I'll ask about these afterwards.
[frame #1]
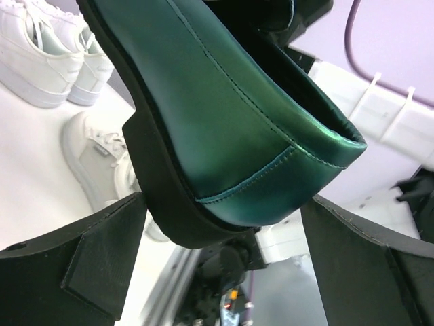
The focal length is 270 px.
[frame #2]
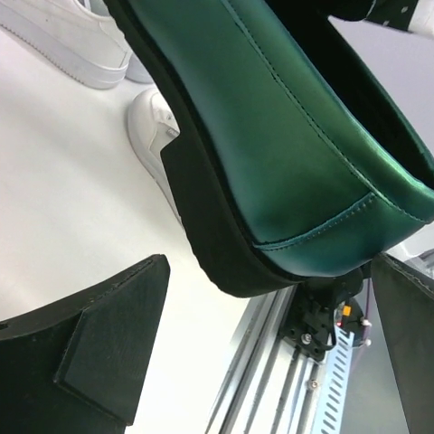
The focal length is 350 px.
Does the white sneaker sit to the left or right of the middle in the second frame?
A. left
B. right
A. left
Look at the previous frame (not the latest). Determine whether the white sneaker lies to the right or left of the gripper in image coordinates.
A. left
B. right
A. left
